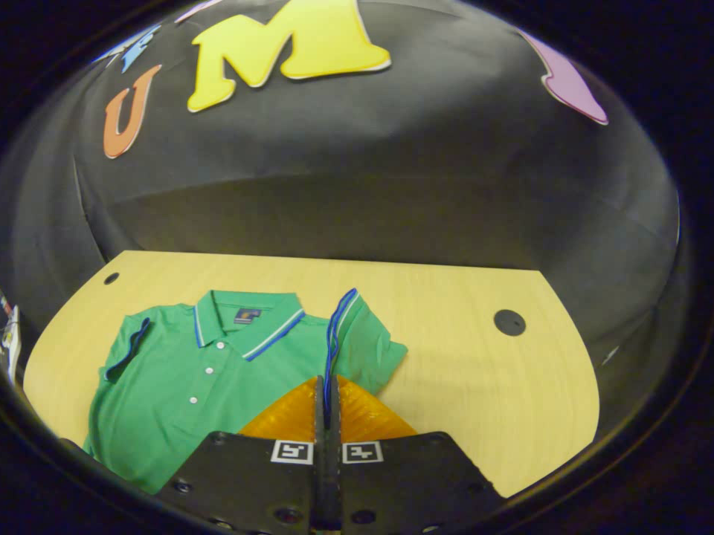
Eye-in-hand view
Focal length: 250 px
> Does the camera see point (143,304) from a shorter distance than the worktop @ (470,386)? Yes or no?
no
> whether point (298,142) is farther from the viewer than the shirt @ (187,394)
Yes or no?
yes
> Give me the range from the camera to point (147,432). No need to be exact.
12 centimeters
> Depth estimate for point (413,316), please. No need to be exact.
30 centimeters
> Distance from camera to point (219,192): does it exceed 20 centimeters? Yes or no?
yes
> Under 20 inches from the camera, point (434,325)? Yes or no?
yes
